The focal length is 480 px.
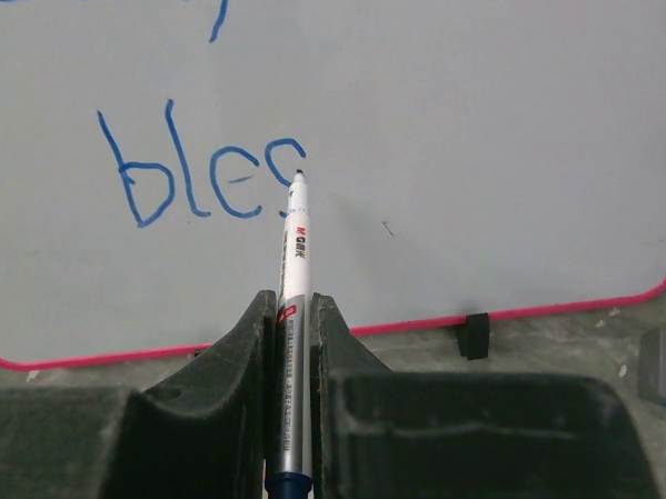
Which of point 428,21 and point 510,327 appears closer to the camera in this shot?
point 428,21

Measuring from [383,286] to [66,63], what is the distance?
191mm

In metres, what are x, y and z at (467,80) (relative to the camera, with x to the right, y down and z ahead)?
(0.062, -0.078, 0.222)

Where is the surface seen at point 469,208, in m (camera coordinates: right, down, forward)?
(0.072, -0.022, 0.255)

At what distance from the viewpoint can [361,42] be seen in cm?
21.1

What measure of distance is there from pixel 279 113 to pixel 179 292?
0.377 ft

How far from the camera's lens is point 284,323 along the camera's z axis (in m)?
0.13

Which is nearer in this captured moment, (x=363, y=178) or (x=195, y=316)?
(x=363, y=178)

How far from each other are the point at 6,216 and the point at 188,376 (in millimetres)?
214

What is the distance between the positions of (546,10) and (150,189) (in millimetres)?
200

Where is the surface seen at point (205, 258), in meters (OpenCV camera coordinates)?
(-0.069, 0.005, 0.258)

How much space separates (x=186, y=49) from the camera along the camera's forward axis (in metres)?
0.21

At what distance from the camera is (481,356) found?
301 mm

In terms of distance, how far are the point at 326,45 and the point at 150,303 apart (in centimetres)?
16.7

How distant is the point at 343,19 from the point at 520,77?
86 mm

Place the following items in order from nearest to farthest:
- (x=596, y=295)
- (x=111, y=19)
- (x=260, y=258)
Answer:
(x=111, y=19), (x=260, y=258), (x=596, y=295)

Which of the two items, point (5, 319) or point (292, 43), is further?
point (5, 319)

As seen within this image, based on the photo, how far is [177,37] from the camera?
205 millimetres

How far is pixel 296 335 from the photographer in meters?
0.12

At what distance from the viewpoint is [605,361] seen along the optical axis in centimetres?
31.6

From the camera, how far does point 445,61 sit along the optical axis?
0.714ft

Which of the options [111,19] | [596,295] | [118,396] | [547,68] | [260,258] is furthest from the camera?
[596,295]

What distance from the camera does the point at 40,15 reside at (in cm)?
19.8
